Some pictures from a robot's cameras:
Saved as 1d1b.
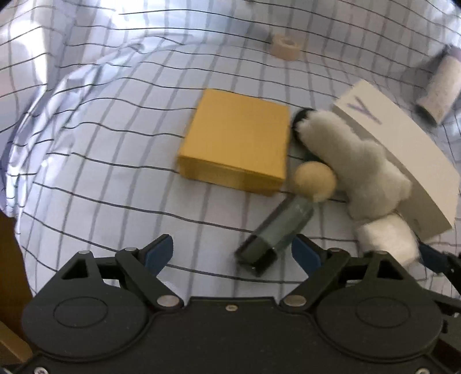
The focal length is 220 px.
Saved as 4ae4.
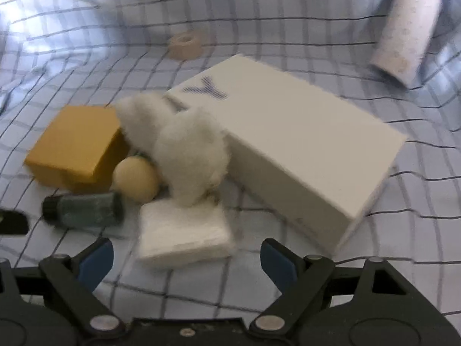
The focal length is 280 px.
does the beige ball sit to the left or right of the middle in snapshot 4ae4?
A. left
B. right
A

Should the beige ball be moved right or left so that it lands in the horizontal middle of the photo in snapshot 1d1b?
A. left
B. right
A

